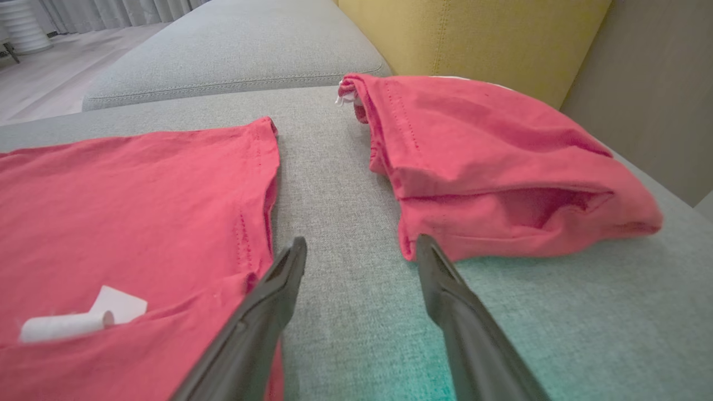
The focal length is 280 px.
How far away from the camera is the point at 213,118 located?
0.760 ft

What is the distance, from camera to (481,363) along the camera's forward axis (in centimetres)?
6.2

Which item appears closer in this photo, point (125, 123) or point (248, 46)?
point (125, 123)

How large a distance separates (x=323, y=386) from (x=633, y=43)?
607 millimetres

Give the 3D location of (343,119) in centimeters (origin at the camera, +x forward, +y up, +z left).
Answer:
(23.1, 8.7, 1.1)

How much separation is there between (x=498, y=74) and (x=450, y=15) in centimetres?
12.4

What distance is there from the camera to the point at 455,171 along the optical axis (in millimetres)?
118

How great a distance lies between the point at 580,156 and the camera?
14.8 cm

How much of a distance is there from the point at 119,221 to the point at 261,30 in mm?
553

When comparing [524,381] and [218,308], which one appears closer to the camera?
[524,381]

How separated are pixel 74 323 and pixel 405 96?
0.17m

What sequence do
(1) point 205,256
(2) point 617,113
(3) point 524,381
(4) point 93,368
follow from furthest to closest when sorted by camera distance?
(2) point 617,113
(1) point 205,256
(4) point 93,368
(3) point 524,381

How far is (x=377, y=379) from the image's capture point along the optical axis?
0.10 meters

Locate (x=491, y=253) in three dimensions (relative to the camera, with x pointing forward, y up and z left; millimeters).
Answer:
(122, -14, -60)

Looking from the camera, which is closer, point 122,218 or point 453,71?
point 122,218

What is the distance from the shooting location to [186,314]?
96mm

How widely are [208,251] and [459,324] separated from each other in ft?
0.36

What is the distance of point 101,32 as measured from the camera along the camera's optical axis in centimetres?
245.2

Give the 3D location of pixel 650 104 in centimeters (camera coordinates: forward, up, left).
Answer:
(38.1, 17.4, -43.4)

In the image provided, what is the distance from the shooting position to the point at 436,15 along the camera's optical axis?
39.7 cm

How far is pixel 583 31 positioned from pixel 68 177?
2.132ft

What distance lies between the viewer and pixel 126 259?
0.403ft

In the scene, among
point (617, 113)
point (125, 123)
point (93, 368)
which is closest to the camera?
point (93, 368)
